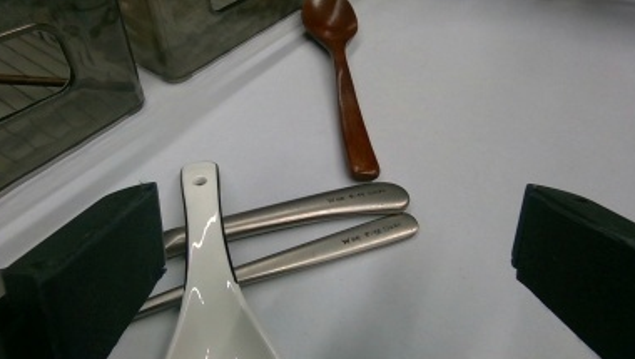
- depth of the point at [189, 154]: 0.184m
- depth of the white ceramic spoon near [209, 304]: 0.126m
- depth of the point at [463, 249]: 0.167m
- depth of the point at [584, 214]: 0.071m
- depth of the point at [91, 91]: 0.166m
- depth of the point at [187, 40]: 0.205m
